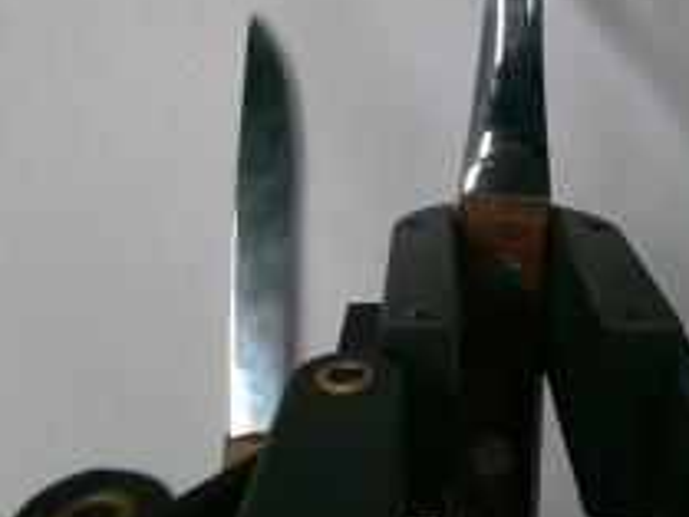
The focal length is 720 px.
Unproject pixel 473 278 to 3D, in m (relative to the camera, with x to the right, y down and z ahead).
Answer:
(0.016, 0.002, 0.090)

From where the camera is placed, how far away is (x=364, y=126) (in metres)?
0.177

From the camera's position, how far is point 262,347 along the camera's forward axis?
16.7cm

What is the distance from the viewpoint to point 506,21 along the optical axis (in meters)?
0.092

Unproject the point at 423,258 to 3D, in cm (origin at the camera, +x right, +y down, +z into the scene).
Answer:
(1.0, 0.0, 8.5)

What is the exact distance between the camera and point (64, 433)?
0.174m

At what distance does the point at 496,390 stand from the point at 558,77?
10.5 centimetres

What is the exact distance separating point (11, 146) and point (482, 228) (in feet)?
0.510

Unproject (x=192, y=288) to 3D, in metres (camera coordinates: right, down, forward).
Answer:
(-0.035, 0.007, 0.176)

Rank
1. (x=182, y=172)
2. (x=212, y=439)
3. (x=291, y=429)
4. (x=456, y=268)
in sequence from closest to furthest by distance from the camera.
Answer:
1. (x=291, y=429)
2. (x=456, y=268)
3. (x=212, y=439)
4. (x=182, y=172)

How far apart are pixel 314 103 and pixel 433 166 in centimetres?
3.6

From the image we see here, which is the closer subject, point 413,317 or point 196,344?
point 413,317

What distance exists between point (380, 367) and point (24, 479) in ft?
0.436

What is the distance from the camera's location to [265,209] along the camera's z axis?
0.176m

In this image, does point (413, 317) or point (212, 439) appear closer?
point (413, 317)

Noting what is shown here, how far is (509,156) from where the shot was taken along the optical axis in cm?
9.3

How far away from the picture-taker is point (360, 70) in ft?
0.594

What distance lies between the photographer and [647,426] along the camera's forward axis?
0.069 metres

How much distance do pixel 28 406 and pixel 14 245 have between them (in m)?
0.041

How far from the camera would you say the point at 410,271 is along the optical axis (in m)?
0.082

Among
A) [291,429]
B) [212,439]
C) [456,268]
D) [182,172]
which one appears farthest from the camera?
[182,172]

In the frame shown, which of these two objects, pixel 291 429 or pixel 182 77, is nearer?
pixel 291 429
